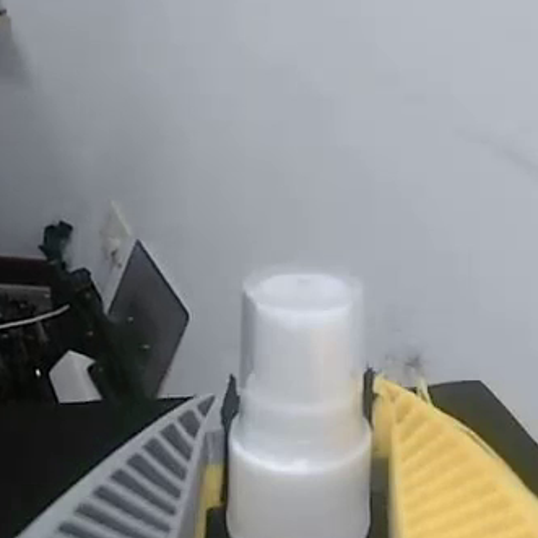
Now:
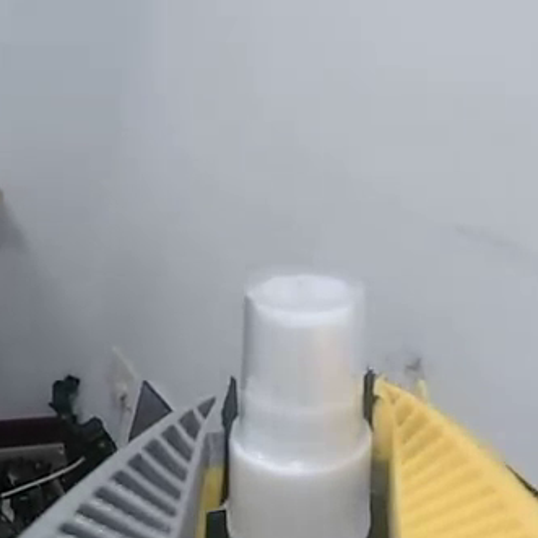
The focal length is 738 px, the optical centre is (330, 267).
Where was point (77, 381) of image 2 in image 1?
[70, 228]
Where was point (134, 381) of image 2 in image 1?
[127, 238]
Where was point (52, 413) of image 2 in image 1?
[42, 256]
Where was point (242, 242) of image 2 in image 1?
[255, 116]
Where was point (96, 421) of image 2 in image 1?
[85, 272]
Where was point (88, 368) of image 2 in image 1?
[83, 216]
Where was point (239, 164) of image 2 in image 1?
[263, 31]
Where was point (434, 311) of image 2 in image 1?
[443, 222]
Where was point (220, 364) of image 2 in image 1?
[215, 238]
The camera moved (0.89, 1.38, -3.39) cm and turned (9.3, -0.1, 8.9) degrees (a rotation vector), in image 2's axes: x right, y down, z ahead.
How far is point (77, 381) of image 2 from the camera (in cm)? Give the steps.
In image 1: (70, 228)
Lens distortion: small
Corrected for the turn = (70, 228) rotated by (-9.3, 0.1, -8.9) degrees = (76, 389)
Shift in y = 389 - 381 = 8 px, too small to triangulate
Depth ≈ 175.4 cm
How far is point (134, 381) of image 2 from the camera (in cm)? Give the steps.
In image 1: (127, 238)
Lens distortion: small
Corrected for the turn = (127, 238) rotated by (-9.3, 0.1, -8.9) degrees = (134, 390)
Shift in y = 390 - 381 = 9 px, too small to triangulate
Depth ≈ 151.3 cm
